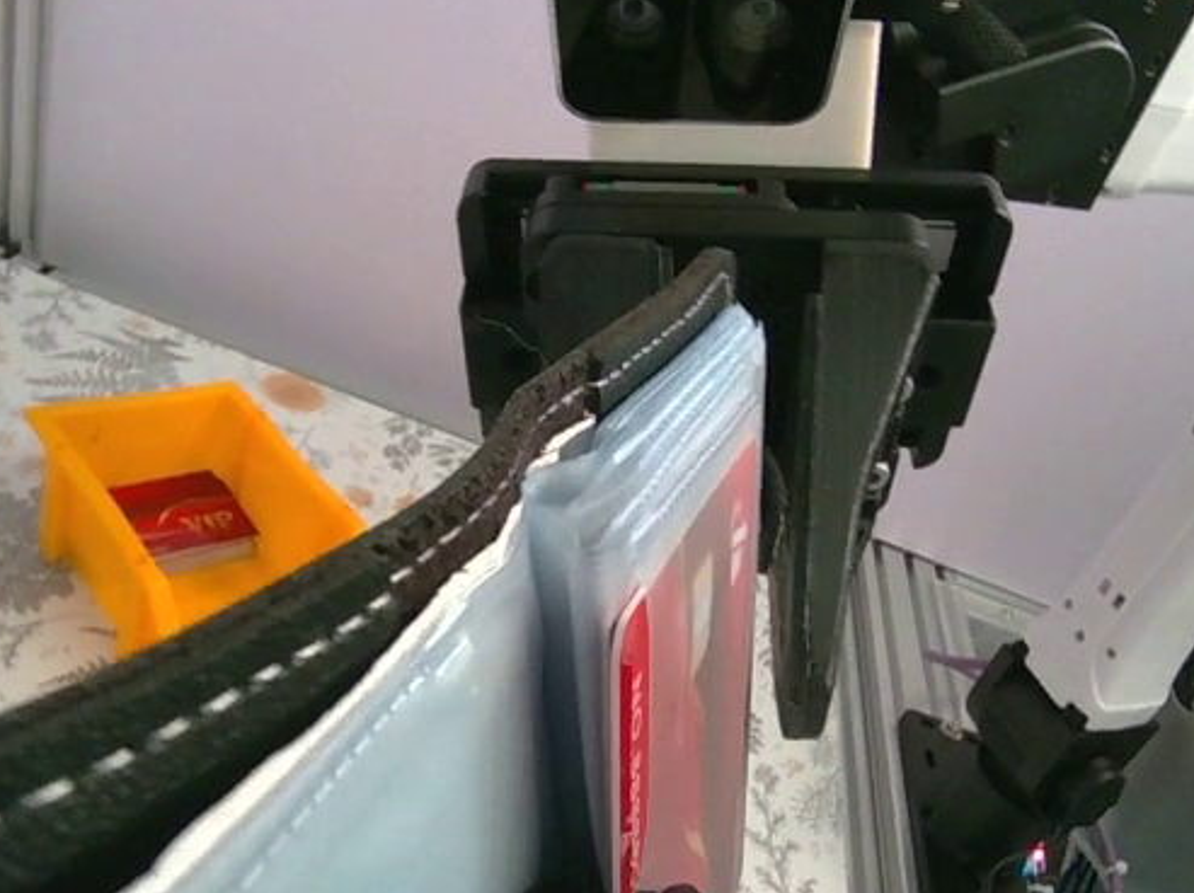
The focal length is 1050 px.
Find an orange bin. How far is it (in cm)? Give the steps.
Location: (148, 434)
Endpoints: (45, 553), (277, 427)
Apparent size = sqrt((277 - 45)^2 + (553 - 427)^2) = 264 px
Real size ≈ 14.0 cm
Distance from the camera = focal length * real size / apparent size = 1050 * 14.0 / 264 = 55.7 cm
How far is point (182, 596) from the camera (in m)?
0.573
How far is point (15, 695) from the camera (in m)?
0.495
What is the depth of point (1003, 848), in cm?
60.0
